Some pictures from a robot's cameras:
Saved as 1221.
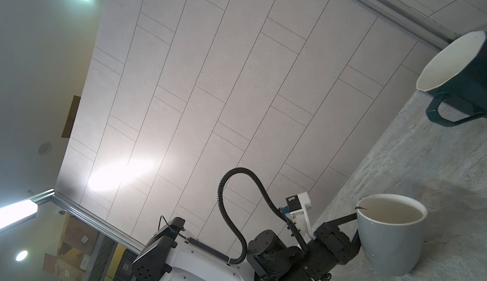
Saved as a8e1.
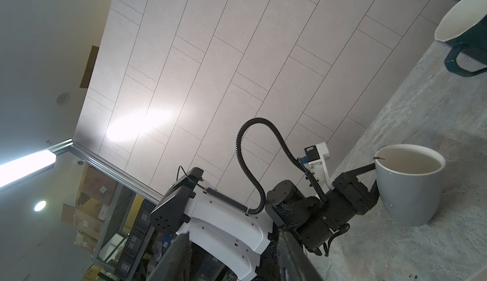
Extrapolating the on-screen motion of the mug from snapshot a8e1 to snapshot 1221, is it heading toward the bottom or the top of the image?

the bottom

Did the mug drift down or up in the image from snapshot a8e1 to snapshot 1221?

down

